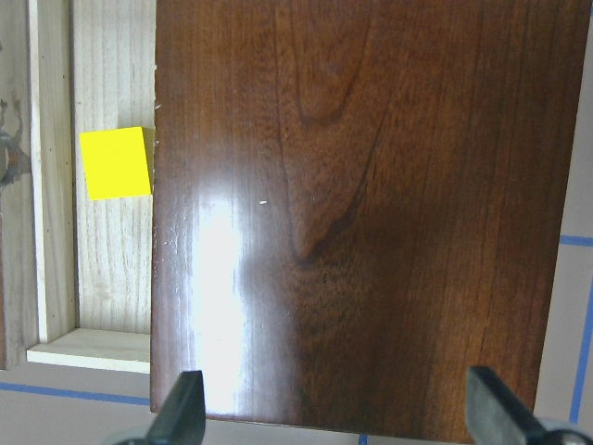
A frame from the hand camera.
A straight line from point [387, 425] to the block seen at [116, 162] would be 268 millimeters long.
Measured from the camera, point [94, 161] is 318 millimeters away.
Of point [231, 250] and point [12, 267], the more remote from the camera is point [12, 267].
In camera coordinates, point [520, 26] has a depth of 252 millimeters.
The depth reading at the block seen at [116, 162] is 317 millimeters.
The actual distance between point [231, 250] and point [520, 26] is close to 222 millimeters.
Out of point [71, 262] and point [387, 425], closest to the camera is point [387, 425].
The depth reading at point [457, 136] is 263 millimeters.
